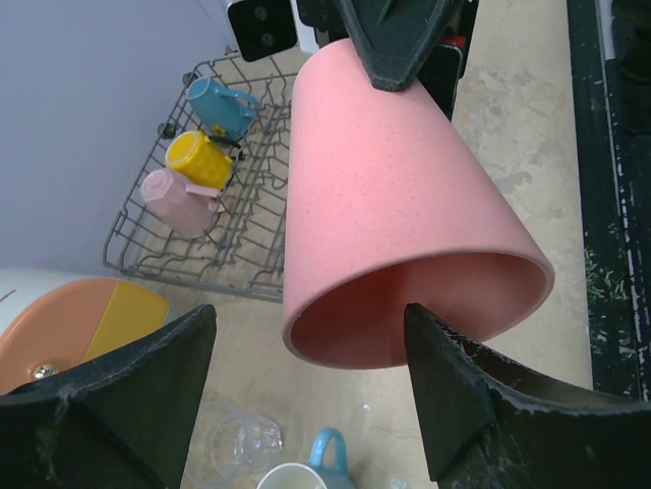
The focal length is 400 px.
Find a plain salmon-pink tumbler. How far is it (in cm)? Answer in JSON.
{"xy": [399, 219], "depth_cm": 10.5}
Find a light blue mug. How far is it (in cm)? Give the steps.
Position in the image: (220, 111)
Edge pixels: (186, 94), (251, 122)
Span in pixels = √((251 − 186)² + (122 − 94)²) = 71 px
Actual span ≈ 12.0 cm
Depth = focal length × actual span ÷ span in pixels = 400 × 12.0 ÷ 71 = 67.6 cm
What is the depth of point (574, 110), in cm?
51.4
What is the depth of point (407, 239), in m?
0.100
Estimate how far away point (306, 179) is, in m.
0.135
